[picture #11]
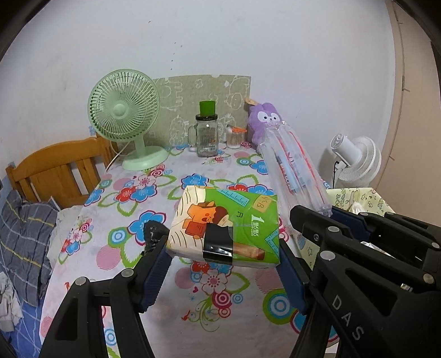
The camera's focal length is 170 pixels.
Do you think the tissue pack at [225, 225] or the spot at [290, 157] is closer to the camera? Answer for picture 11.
tissue pack at [225, 225]
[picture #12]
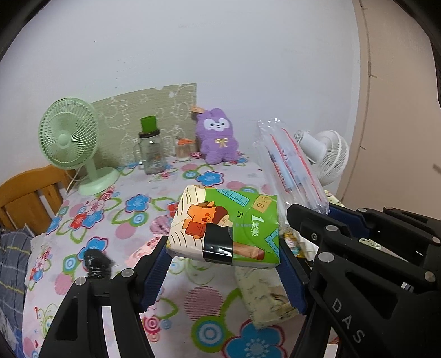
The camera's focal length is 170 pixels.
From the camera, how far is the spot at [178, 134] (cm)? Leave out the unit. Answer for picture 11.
66.7
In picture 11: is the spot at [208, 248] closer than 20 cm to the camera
yes
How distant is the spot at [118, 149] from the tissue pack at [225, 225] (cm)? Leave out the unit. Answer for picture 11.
70.9
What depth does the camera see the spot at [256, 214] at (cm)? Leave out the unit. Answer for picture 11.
11.1
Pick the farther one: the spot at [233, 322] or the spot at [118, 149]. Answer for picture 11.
spot at [118, 149]
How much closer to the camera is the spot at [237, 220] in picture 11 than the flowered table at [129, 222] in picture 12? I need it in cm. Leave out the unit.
24.1
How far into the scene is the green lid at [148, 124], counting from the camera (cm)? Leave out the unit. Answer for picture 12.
48.1
